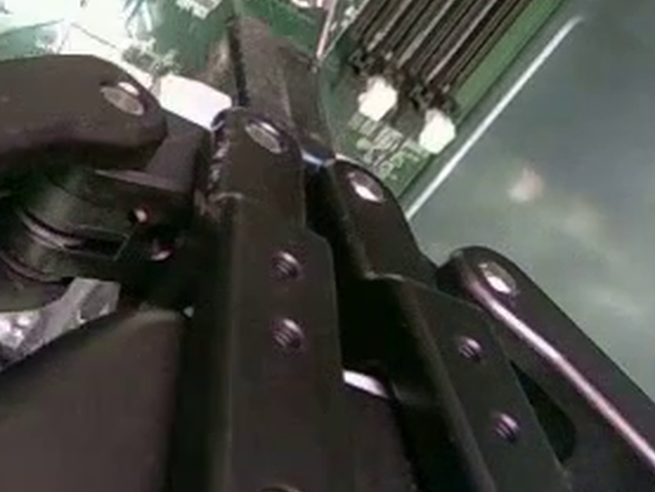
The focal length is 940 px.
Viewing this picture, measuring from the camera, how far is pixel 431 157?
29.0 cm

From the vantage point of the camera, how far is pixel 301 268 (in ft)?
0.311

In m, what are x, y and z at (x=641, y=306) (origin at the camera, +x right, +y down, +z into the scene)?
(0.063, 0.011, 0.204)

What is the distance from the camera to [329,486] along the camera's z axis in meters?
0.071

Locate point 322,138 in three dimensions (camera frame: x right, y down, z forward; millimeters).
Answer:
(-1, -17, 144)

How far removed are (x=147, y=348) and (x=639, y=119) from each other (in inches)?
6.83

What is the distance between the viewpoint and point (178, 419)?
7.6 centimetres

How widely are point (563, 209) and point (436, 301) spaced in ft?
0.459

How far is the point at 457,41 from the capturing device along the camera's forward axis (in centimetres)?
26.8

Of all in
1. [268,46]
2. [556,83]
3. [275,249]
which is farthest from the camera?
[556,83]

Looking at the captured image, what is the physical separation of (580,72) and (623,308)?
0.241 ft

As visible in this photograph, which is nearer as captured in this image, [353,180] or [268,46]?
[353,180]

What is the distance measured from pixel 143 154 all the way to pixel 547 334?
53 mm

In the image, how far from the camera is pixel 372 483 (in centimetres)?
8.5

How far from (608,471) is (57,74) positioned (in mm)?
76

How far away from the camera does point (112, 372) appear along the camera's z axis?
3.06 inches

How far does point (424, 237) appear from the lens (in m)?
0.281

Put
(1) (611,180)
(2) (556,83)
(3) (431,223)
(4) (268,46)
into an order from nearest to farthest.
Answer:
(4) (268,46) → (1) (611,180) → (2) (556,83) → (3) (431,223)

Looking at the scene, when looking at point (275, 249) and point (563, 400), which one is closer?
point (275, 249)

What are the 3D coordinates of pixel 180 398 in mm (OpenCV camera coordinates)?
(-12, 12, 78)

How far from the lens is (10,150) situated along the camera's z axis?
0.091 metres

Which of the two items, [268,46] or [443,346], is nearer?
[443,346]
